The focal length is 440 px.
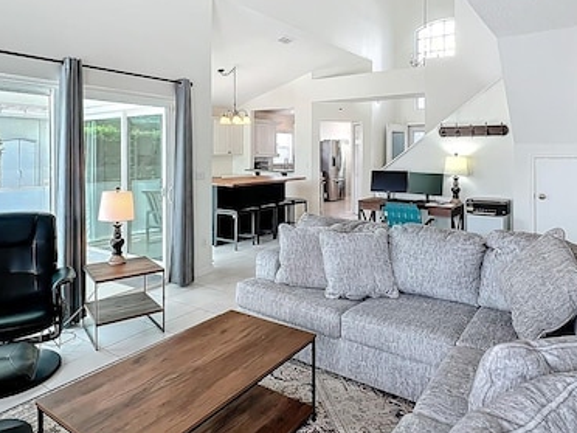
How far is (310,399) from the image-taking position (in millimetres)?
2656

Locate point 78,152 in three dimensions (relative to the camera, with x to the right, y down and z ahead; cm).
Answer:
(-172, -54, 355)

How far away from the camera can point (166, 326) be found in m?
3.75

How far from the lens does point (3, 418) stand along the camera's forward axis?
8.23 feet

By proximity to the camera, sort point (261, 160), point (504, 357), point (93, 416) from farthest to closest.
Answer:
point (261, 160)
point (93, 416)
point (504, 357)

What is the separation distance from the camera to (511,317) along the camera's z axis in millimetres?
2574

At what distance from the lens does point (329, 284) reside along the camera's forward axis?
298 cm

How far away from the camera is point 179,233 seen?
183 inches

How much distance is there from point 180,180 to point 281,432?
2.93 meters

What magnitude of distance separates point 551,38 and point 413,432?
309 centimetres

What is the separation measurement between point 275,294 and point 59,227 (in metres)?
1.91

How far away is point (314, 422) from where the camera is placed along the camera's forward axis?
95.0 inches

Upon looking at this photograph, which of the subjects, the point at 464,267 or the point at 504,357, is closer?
the point at 504,357

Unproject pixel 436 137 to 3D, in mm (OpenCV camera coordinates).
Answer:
(2229, -1221, 6525)

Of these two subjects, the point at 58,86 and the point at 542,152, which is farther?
the point at 542,152

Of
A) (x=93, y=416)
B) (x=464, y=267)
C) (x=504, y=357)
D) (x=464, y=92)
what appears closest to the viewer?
(x=504, y=357)

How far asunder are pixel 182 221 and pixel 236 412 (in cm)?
255

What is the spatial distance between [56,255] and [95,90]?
1524 mm

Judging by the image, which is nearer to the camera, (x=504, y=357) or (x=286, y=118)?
(x=504, y=357)

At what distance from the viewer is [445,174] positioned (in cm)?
653

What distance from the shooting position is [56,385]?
2839mm

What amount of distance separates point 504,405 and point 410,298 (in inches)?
74.3

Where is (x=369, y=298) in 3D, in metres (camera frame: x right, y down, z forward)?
(0.52, 0.51, 2.94)
